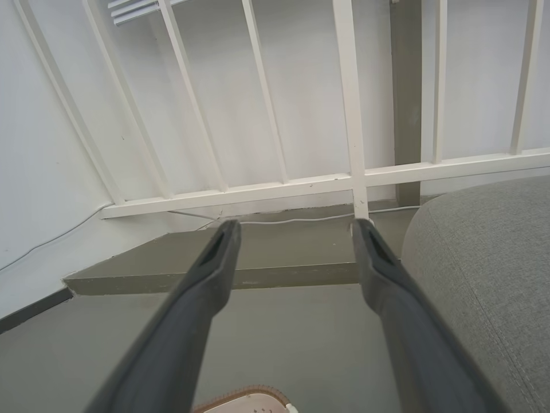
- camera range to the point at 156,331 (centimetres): 7
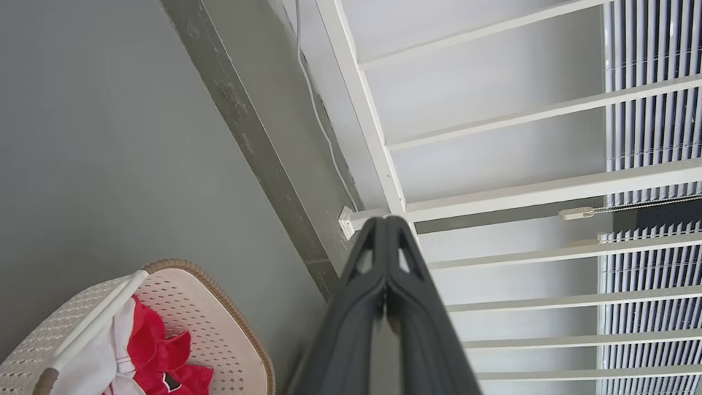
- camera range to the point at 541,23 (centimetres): 82
